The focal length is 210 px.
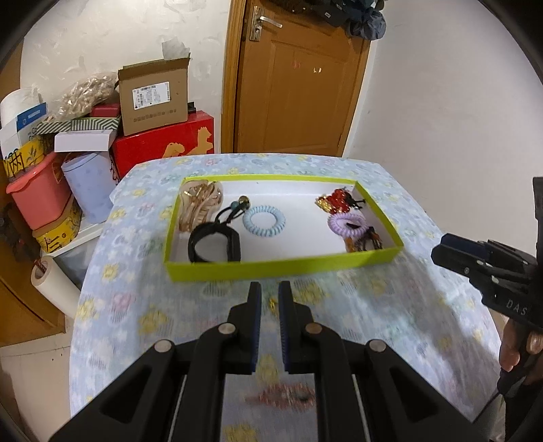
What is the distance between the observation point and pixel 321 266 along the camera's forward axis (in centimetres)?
21.6

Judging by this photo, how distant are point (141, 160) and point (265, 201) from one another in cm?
59.9

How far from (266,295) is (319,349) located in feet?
0.451

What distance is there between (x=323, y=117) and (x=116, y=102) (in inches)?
43.41

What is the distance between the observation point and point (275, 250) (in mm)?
241

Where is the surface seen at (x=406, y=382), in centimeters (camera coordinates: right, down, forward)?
(4.7, 5.0, 4.5)

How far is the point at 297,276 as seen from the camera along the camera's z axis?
22.0cm

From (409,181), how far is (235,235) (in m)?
1.292

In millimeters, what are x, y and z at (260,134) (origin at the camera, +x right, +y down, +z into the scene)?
(-42, -503, 983)

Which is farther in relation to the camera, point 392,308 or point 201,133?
point 201,133

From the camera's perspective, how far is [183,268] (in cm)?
18.0

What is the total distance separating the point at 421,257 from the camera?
26.1 centimetres

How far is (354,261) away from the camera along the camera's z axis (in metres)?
0.223

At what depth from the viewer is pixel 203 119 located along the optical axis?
67.4 cm

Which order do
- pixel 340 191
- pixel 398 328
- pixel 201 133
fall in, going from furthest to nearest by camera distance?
pixel 201 133
pixel 340 191
pixel 398 328

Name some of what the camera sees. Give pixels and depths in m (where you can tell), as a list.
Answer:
- lime-green tray [282, 267]: 0.202 m
- purple coil tie [348, 224]
- red bead bracelet [336, 201]
- black band [213, 243]
- pink bin [37, 197]
- wooden door [299, 88]: 0.884 m

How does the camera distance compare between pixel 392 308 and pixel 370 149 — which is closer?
pixel 392 308

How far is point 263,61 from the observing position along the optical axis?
2.276 feet
